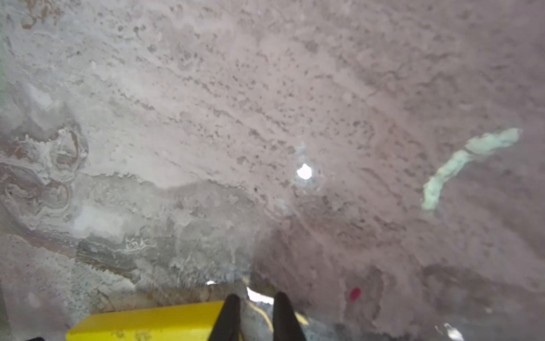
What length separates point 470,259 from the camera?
8.3 cm

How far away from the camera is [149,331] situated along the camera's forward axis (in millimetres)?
105

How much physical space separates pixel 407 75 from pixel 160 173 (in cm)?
9.5

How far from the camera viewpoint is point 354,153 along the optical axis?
0.086 meters

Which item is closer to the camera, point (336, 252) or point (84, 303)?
point (336, 252)

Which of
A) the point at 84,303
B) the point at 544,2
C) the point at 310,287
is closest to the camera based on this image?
the point at 544,2

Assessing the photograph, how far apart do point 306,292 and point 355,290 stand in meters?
0.017

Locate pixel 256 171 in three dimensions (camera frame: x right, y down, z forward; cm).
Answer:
(-0.6, 0.0, 9.6)

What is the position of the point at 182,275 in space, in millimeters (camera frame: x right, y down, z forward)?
(-39, 42, 114)

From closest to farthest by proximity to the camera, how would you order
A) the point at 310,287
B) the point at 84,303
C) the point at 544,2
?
the point at 544,2 → the point at 310,287 → the point at 84,303

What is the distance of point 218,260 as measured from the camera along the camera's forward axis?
0.107 metres

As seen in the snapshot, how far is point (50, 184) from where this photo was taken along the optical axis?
13.0 cm

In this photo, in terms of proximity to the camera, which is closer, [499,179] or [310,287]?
[499,179]

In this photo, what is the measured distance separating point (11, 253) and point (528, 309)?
0.793 feet

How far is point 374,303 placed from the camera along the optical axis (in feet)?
0.305

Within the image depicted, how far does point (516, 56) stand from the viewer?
0.233 feet

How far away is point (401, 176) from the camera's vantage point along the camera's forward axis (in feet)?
0.274

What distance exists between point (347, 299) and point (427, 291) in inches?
0.97

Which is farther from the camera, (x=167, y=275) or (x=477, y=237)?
(x=167, y=275)

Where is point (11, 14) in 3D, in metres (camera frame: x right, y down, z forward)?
(-0.130, -0.072, 0.118)

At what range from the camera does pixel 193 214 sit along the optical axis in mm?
107

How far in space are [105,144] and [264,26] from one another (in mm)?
86

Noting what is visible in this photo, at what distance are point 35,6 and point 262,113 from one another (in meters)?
0.122
